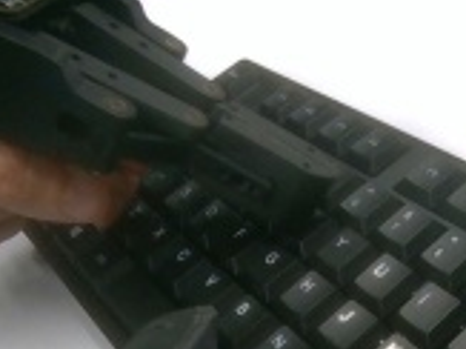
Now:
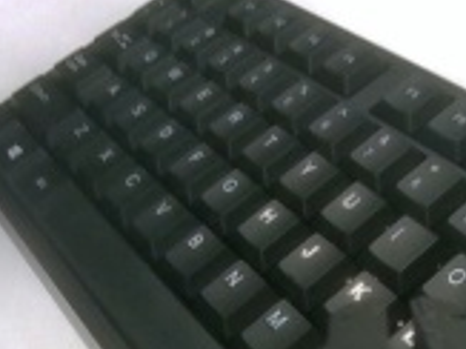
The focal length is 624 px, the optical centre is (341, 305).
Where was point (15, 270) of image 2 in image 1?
[77, 337]
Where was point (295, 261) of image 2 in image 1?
[334, 325]
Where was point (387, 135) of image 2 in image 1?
[410, 211]
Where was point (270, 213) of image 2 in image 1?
[308, 282]
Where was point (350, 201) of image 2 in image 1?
[380, 270]
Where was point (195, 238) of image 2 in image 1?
[242, 307]
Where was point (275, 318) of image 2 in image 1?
out of view
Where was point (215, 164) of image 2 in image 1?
[257, 239]
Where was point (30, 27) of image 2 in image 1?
hidden
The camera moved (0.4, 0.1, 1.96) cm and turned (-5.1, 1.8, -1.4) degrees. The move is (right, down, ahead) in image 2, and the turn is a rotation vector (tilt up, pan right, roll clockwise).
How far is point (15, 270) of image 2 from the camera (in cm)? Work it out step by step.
Match in image 1: (77, 337)
Lens distortion: small
Without the rotation = (77, 337) rotated by (5.1, -1.8, 1.4) degrees = (54, 275)
Shift in x = 54 − 15 = 39 px
Pixels from centre = 54 − 341 = -287 px
Depth = (focal length × move right − pixels from centre × move ahead) / shift = (624 × 0.4 − (-287) × 1.96) / 39 = (249.6 − (-562.52)) / 39 = 812.12 / 39 = 20.8 cm
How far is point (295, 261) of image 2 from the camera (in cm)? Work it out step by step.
Match in image 1: (334, 325)
Lens distortion: small
Without the rotation = (334, 325) rotated by (5.1, -1.8, 1.4) degrees = (315, 269)
Shift in x = 315 − 295 = 20 px
Pixels from centre = 315 − 341 = -26 px
Depth = (focal length × move right − pixels from centre × move ahead) / shift = (624 × 0.4 − (-26) × 1.96) / 20 = (249.6 − (-50.96)) / 20 = 300.56 / 20 = 15.0 cm
